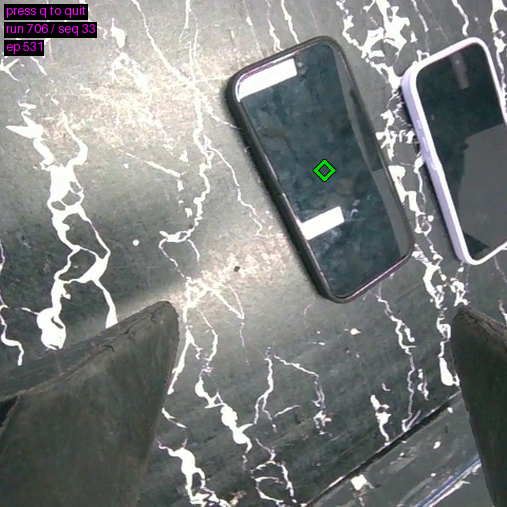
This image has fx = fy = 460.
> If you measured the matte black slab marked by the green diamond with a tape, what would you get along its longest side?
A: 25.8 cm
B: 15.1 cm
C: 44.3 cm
B
